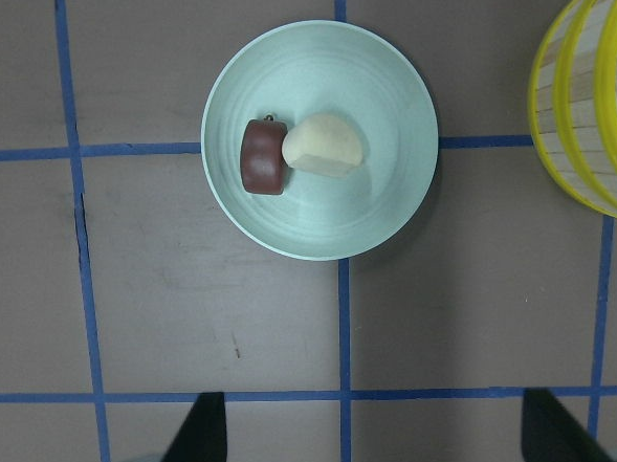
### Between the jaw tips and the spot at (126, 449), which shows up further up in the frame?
the jaw tips

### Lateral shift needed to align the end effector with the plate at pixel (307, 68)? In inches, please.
left by 1.4 in

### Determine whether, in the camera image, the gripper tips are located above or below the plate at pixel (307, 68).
below

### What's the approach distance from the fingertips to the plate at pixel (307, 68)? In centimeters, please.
about 27.8 cm

